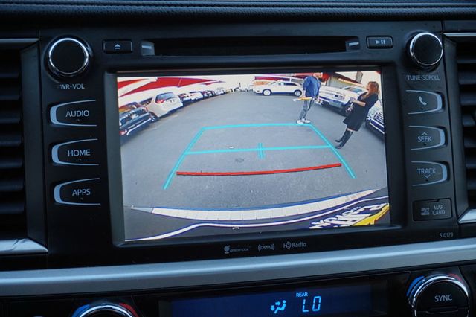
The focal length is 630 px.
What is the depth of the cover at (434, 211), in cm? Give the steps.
Edges: (413, 211), (451, 208)
True size ~ 2.6 cm
Size in pixels = sqrt((451 - 413)**2 + (211 - 208)**2) = 38 px
Depth = focal length * true size / size in pixels = 630 * 2.6 / 38 = 43.1 cm
